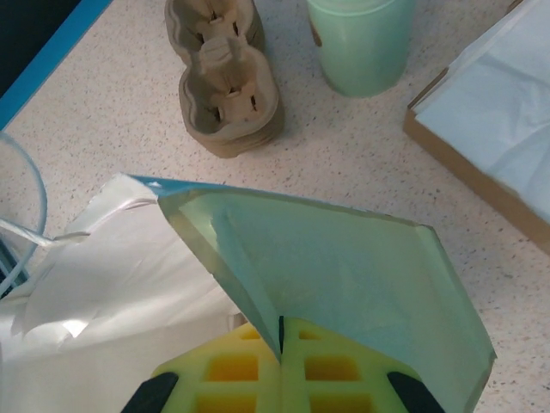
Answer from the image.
what depth is point (229, 281) at
7.9 cm
what depth is point (26, 89) at
59.7 cm
what depth is point (130, 80) at
52.2 cm
what depth is point (339, 263) at
12.1 cm
